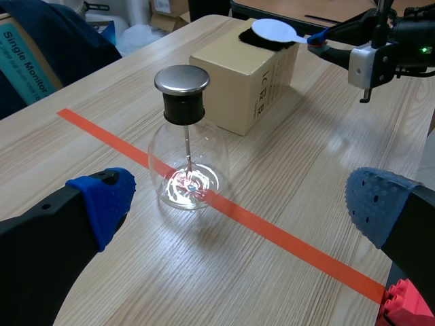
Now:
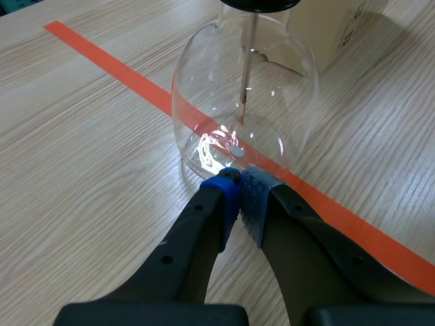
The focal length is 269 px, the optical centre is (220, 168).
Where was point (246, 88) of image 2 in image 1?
[186, 156]
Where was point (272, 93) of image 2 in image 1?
[200, 156]
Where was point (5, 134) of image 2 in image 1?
[42, 190]
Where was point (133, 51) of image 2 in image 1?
[121, 127]
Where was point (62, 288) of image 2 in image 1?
[91, 276]
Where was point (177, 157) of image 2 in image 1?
[154, 195]
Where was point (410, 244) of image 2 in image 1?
[291, 232]
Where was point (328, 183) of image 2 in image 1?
[247, 201]
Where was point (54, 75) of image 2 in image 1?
[69, 147]
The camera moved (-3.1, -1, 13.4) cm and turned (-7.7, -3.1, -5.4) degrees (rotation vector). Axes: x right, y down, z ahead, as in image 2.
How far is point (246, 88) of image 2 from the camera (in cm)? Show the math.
In image 1: (186, 156)
Lens distortion: small
Without the rotation = (186, 156) rotated by (7.7, 3.1, 5.4) degrees = (203, 117)
Shift in x = 203 - 246 = -43 px
Pixels from centre = 203 - 220 = -17 px
Depth = (focal length * move right - pixels from centre * move ahead) / shift = (269 * (-3.1) - (-17) * 13.4) / (-43) = (-833.9 - (-227.8)) / (-43) = -606.1 / (-43) = 14.1 cm
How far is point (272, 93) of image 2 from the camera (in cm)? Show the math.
In image 1: (200, 156)
Lens distortion: small
Without the rotation = (200, 156) rotated by (7.7, 3.1, 5.4) degrees = (217, 118)
Shift in x = 217 - 272 = -55 px
Pixels from centre = 217 - 220 = -3 px
Depth = (focal length * move right - pixels from centre * move ahead) / shift = (269 * (-3.1) - (-3) * 13.4) / (-55) = (-833.9 - (-40.2)) / (-55) = -793.7 / (-55) = 14.4 cm
